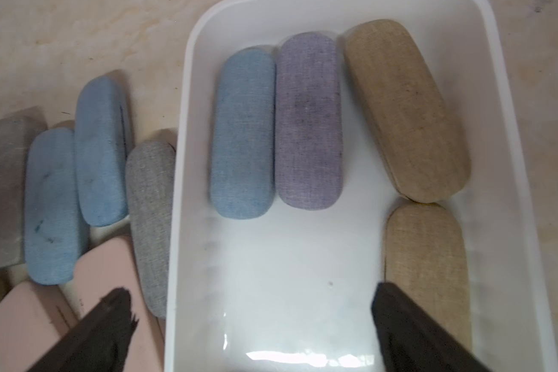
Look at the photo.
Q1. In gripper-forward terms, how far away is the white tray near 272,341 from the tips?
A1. 0.101m.

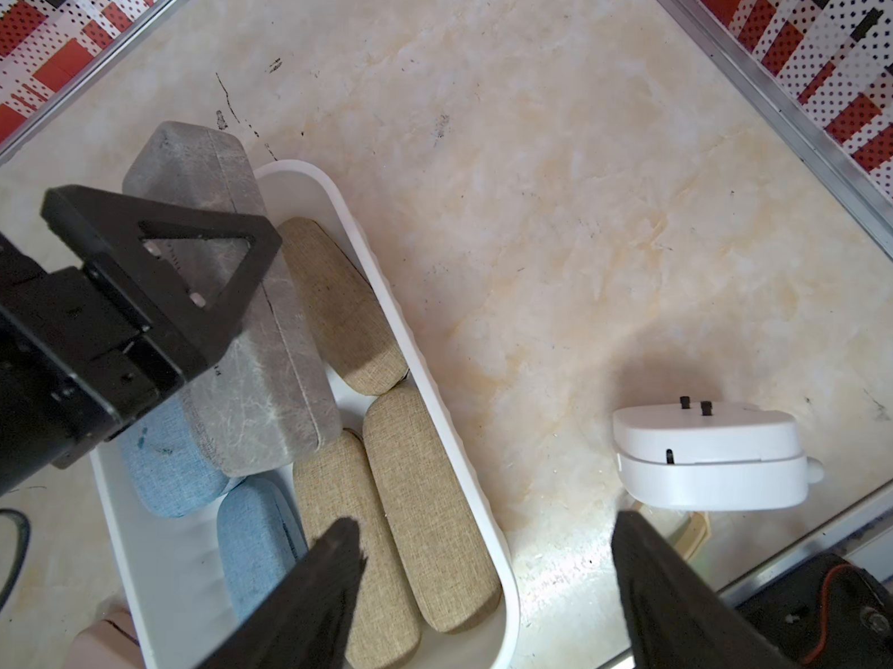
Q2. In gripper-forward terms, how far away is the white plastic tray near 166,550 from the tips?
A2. 0.125m.

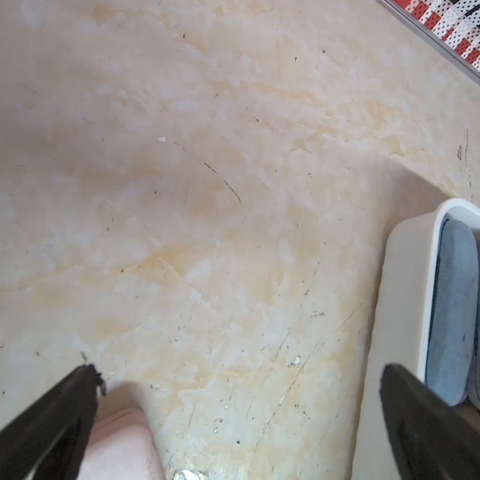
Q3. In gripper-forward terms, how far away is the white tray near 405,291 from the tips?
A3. 0.156m.

